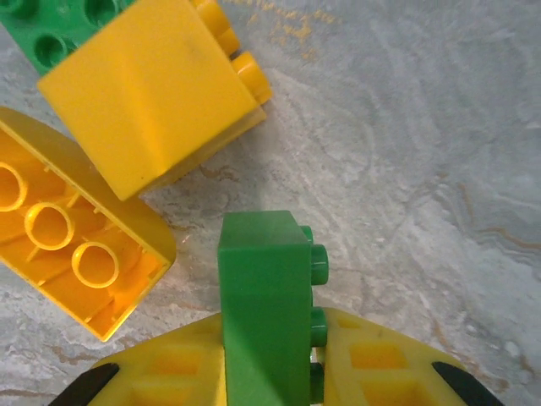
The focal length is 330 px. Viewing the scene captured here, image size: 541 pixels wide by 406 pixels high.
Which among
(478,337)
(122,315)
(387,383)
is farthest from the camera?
(478,337)

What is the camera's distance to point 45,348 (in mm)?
119

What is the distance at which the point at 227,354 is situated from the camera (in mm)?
72

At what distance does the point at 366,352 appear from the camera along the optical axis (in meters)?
0.071

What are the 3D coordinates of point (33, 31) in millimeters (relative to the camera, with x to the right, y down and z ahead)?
(-59, -42, 80)

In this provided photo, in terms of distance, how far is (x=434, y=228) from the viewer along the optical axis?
10.4 centimetres

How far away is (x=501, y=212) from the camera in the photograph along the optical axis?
0.333ft

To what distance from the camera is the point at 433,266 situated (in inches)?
4.16

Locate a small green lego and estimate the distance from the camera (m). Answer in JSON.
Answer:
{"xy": [264, 288], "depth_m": 0.070}

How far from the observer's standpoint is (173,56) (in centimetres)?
6.9

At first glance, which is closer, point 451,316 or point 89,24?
point 89,24

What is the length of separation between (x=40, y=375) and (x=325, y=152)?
13.1cm

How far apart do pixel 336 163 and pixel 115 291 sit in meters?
0.075

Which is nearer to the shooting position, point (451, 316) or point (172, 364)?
point (172, 364)

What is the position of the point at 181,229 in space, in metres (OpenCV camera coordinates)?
(-0.030, 0.009, 0.108)

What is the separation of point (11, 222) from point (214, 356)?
69mm

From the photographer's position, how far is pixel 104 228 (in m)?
0.095

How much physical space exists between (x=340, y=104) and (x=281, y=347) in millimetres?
69
